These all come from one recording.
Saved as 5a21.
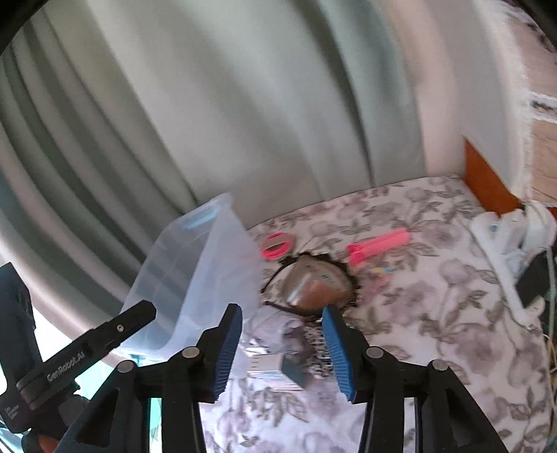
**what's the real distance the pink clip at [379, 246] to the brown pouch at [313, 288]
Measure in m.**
0.15 m.

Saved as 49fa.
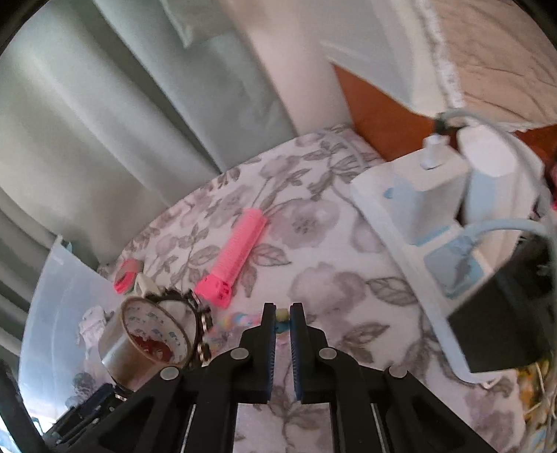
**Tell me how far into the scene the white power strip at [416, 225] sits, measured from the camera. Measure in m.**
0.12 m.

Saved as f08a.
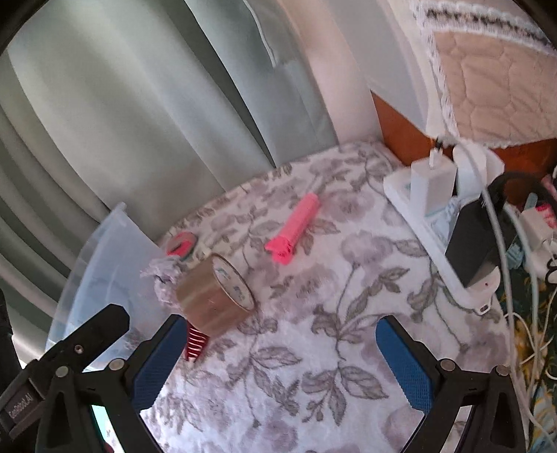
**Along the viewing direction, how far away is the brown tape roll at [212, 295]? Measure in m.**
0.21 m.

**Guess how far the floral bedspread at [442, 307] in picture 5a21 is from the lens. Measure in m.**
0.23 m.

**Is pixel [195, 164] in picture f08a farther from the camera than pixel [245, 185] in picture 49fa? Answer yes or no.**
Yes.

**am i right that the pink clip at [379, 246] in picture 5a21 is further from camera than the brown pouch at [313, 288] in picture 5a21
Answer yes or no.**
Yes.

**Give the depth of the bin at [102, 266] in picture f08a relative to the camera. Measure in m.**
0.25 m.

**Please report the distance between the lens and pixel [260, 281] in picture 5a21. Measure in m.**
0.44 m.

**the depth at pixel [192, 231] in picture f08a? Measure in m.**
0.47 m.

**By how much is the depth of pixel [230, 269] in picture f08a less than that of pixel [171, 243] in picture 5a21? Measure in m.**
0.19 m.

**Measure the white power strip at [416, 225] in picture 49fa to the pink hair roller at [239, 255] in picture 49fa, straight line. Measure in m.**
0.16 m.

